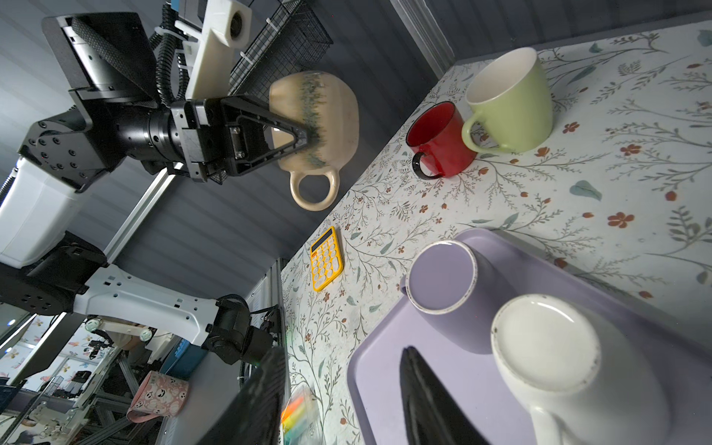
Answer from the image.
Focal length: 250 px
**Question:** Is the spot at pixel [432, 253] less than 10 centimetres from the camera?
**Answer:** no

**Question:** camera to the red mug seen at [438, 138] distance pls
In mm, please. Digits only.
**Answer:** 372

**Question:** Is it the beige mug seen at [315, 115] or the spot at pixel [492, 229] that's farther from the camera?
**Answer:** spot at pixel [492, 229]

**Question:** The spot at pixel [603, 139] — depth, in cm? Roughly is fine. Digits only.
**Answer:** 28

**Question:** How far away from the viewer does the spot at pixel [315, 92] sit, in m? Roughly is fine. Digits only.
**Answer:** 0.23

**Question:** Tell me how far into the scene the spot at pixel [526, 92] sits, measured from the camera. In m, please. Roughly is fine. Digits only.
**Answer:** 0.29

